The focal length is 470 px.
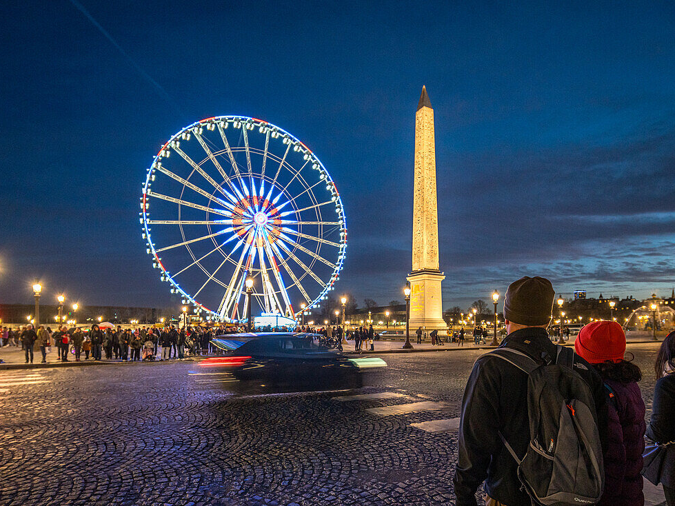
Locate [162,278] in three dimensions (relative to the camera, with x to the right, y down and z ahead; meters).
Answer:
(-10.09, 1.45, 26.93)

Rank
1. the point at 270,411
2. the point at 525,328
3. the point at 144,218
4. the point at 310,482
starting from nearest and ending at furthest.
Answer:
the point at 525,328 → the point at 310,482 → the point at 270,411 → the point at 144,218

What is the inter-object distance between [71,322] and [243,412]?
74161mm

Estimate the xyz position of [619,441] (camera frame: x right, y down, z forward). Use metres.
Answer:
(1.44, 0.96, 2.42)

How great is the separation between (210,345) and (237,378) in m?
19.0

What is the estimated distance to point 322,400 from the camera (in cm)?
944

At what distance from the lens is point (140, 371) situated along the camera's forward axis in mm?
15691

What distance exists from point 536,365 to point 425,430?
17.6 feet

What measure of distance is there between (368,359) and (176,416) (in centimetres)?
513

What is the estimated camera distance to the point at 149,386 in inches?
456

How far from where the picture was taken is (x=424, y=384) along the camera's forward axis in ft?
39.6

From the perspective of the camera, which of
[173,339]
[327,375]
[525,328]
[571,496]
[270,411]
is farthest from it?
[173,339]

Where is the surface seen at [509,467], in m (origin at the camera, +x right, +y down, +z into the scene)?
(0.79, 0.99, 2.18)

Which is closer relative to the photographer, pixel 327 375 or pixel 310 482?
pixel 310 482

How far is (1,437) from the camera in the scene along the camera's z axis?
6.61 meters

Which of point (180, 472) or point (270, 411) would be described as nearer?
point (180, 472)

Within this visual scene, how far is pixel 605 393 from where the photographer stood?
238cm

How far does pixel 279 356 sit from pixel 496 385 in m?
8.59

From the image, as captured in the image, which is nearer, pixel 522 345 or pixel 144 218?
pixel 522 345

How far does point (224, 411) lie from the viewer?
8337 mm

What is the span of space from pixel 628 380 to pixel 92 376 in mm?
14923

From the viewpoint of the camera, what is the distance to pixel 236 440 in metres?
6.46

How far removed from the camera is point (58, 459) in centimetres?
561
